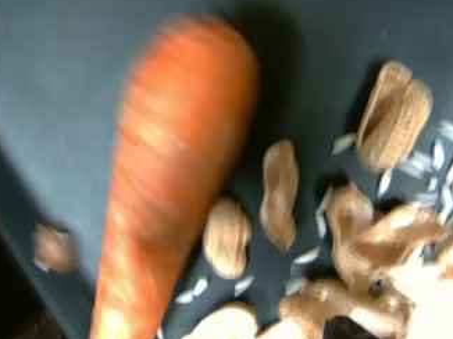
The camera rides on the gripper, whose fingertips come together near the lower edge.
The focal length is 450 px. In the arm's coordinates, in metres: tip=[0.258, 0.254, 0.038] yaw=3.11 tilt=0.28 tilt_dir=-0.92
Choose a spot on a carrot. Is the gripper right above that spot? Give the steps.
Carrot: at (192, 89)
Where the gripper would land: (212, 260)
Error right in the picture ~ -0.004 m
Error up in the picture ~ 0.049 m
Picture right, in the arm's axes = (cos(yaw), sin(yaw)) = (cos(3.11), sin(3.11)) = (-1.000, 0.032)
Picture up, in the arm's axes = (-sin(yaw), cos(yaw)) = (-0.032, -1.000)
Move = error right * picture right + error up * picture up = -0.004 * (-1.000, 0.032) + 0.049 * (-0.032, -1.000) = (0.002, -0.049) m
Goal = tip + move = (0.258, 0.254) + (0.002, -0.049) = (0.260, 0.205) m
Distance to move = sqrt(0.002**2 + (-0.049)**2) = 0.049 m
Lined up (within 0.02 m)? 0.049 >= 0.02, so no
